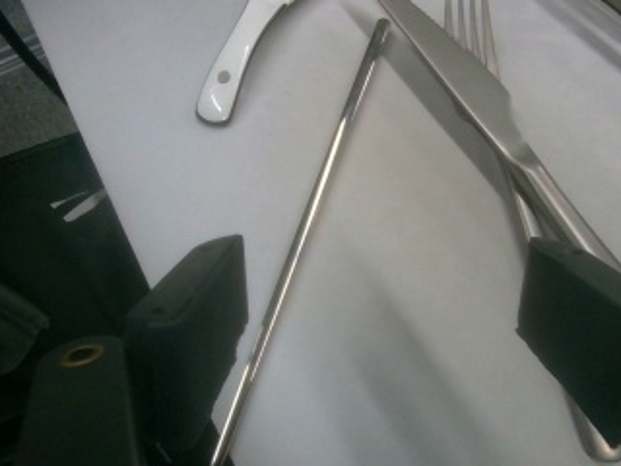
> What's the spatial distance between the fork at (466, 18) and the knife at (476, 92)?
about 60 mm
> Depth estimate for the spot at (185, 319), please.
about 70 mm
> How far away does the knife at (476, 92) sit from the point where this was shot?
about 169 mm
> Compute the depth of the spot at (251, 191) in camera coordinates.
about 177 mm
